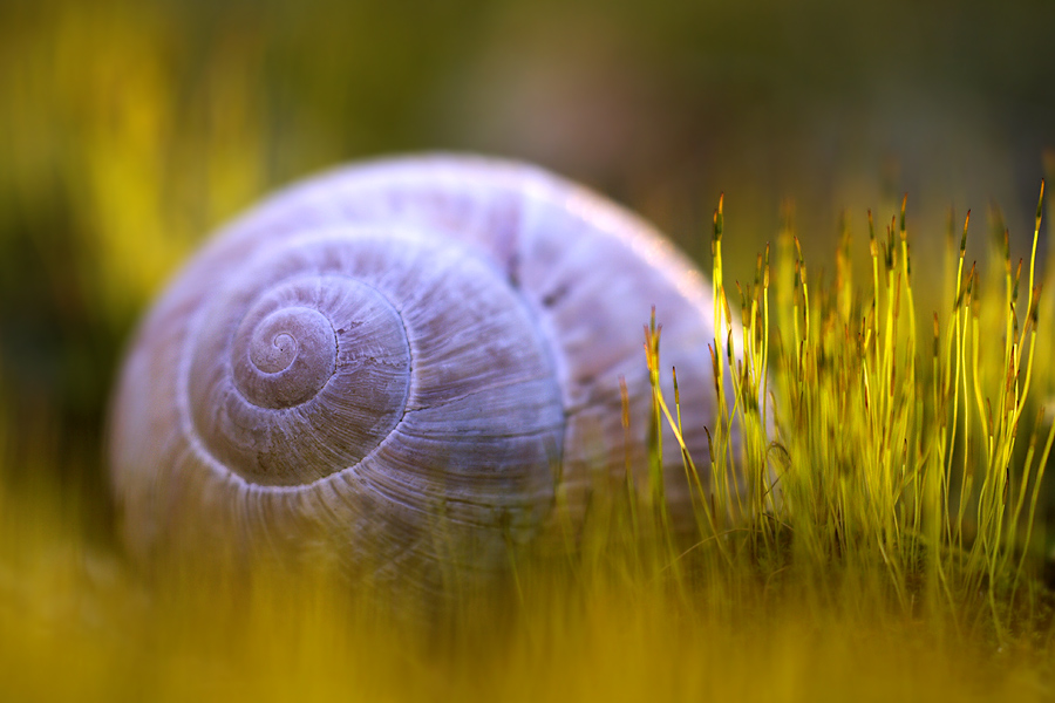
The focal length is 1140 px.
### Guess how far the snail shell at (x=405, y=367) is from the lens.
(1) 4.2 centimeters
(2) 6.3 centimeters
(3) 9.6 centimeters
(2) 6.3 centimeters

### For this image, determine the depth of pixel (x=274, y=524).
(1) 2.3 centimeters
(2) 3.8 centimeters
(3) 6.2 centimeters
(3) 6.2 centimeters

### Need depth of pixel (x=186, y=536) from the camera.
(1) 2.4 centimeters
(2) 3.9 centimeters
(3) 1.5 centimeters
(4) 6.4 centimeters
(4) 6.4 centimeters

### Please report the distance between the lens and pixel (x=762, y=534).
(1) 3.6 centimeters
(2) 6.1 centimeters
(2) 6.1 centimeters

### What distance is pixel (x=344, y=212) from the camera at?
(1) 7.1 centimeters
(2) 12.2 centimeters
(1) 7.1 centimeters

